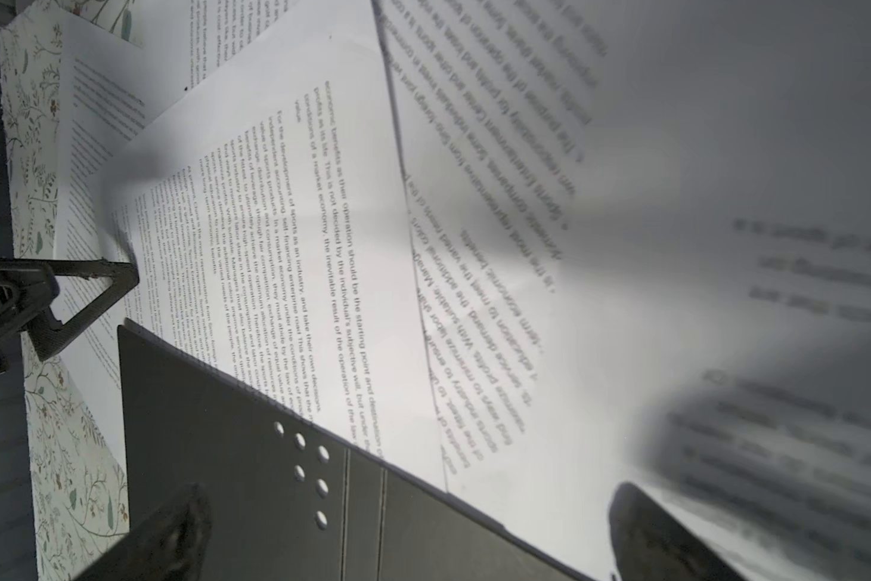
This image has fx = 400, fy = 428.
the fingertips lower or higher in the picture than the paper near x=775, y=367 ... lower
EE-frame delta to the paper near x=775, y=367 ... right by 0.079 meters, up by 0.033 meters and forward by 0.006 meters
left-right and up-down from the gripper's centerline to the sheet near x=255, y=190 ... left by 0.073 meters and up by 0.037 meters
